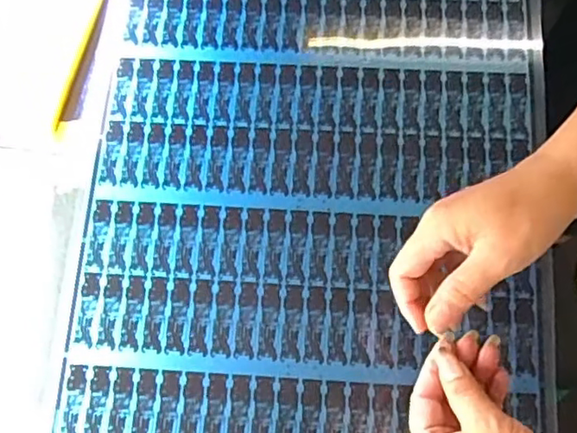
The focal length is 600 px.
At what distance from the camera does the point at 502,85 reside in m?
0.578

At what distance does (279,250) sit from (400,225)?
10.9 centimetres

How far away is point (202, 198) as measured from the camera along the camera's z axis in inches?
21.28

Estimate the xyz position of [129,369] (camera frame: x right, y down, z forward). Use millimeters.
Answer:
(-131, 127, 485)

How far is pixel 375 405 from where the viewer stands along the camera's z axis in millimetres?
473

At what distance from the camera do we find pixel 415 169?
55.0 centimetres

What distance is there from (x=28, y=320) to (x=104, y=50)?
0.261 m

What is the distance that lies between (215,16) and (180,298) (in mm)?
281

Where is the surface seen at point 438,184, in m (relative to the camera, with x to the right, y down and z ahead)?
(0.134, -0.027, 0.545)

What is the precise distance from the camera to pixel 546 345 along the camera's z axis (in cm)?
49.2

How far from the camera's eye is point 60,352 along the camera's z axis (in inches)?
19.22

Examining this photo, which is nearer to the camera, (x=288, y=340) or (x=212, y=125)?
(x=288, y=340)

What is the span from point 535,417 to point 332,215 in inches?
9.26

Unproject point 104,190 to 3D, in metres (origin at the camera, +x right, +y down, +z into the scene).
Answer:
(-0.164, -0.022, 0.542)

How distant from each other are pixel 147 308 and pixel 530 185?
31.5cm

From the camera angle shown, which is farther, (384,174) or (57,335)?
(384,174)

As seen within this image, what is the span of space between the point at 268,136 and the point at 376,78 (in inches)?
4.67

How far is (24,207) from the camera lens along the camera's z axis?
537 millimetres

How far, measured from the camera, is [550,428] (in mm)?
463

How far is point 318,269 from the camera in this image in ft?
1.693

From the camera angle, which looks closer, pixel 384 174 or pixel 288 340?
pixel 288 340
